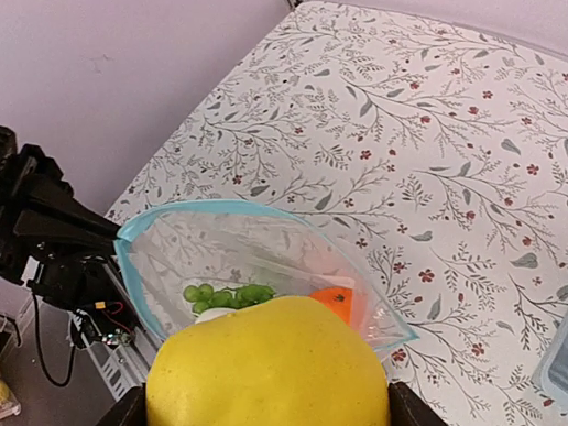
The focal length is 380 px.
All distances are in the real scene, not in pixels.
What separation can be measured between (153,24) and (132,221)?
578 mm

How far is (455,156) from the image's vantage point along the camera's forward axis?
0.465 m

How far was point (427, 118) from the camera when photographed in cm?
51.0

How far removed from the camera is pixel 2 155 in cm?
16.9

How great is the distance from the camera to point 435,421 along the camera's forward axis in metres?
0.070

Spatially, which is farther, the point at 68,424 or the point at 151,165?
the point at 151,165

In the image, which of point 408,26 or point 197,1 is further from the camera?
point 197,1

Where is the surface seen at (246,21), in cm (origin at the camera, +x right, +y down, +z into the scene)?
(-8.4, -44.8, 79.8)

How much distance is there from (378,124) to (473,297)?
0.942 ft

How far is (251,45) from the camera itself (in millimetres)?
840

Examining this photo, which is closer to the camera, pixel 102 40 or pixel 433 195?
pixel 433 195

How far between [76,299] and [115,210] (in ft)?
0.782

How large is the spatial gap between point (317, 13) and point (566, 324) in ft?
2.436

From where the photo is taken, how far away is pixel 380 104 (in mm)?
557

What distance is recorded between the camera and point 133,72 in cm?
67.2

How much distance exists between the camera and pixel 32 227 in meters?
0.219

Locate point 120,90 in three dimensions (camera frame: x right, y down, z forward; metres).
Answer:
(-0.322, -0.244, 0.669)

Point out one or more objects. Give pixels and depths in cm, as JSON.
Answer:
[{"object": "yellow lemon", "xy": [268, 393], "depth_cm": 7.2}]
